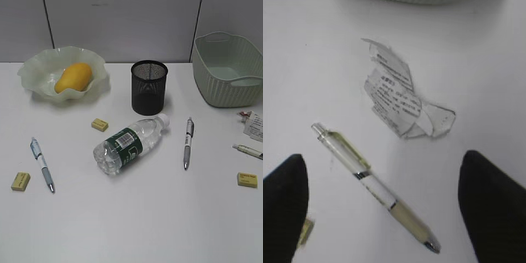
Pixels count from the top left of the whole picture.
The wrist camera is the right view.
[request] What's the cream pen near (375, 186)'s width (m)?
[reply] 0.013 meters or so.
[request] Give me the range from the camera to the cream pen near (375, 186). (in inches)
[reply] Somewhere near 9.9 inches.
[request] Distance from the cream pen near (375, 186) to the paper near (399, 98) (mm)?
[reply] About 78 millimeters, straight-line.
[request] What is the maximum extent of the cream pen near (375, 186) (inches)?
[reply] About 5.8 inches, I think.
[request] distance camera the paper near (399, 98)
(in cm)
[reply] Approximately 22.8 centimeters.
